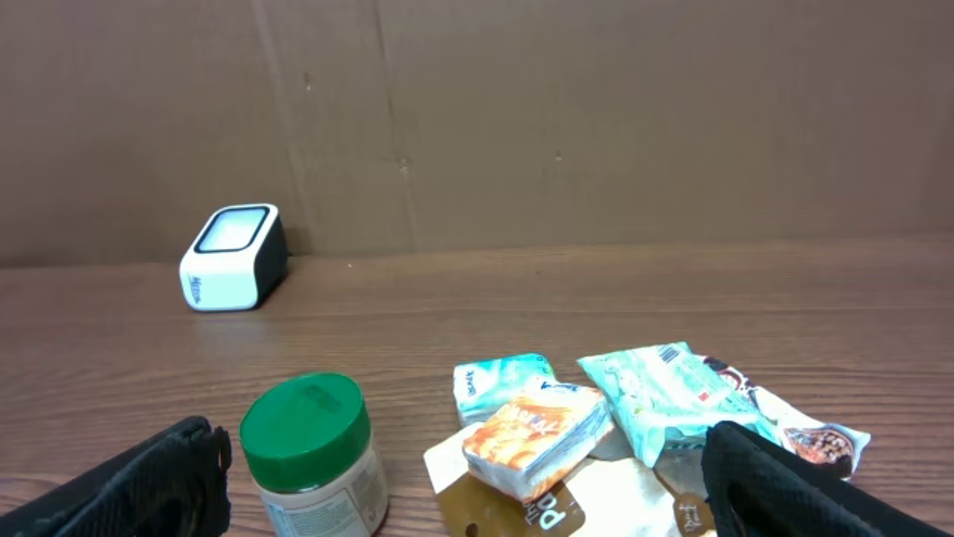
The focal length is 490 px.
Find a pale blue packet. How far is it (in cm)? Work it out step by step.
Location: (492, 381)
Opposite edges: (454, 397), (550, 368)
Size in pixels = √((550 - 454)² + (397 - 368)²) = 100 px
Physical size ≈ 7.3 cm
Distance from the camera = focal length × physical size / size in pixels = 490 × 7.3 / 100 = 35.8 cm
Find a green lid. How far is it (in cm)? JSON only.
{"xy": [306, 424], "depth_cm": 25.0}
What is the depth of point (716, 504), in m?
0.091
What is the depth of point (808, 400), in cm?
34.3
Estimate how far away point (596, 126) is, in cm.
56.0
